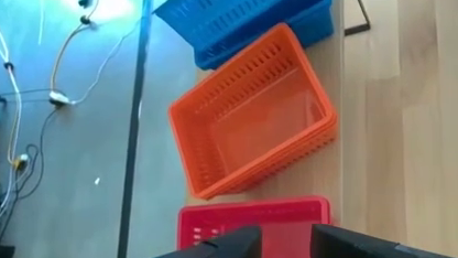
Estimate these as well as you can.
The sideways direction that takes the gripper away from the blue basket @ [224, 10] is right.
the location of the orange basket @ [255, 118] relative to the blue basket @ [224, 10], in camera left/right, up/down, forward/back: 3.2 centimeters right, 10.5 centimeters down and 3.1 centimeters forward
